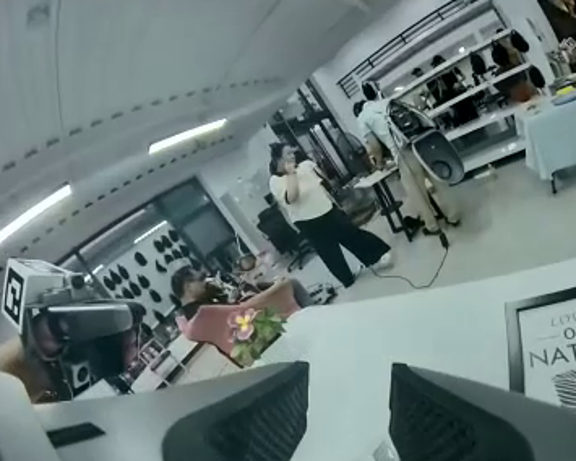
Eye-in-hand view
Can you tell how far the spot at pixel (338, 228) is from the camera? [feet]
The depth is 7.4 ft.
Determine whether the spot at pixel (138, 362) is located at a distance greater than 8 ft from the camera.
Yes.
For the spot at pixel (435, 362) and the spot at pixel (245, 257), which is farther from the camera?
It would be the spot at pixel (245, 257).
In this picture, how far from the camera is the spot at pixel (219, 155)? [feet]
Looks like 17.5 ft.
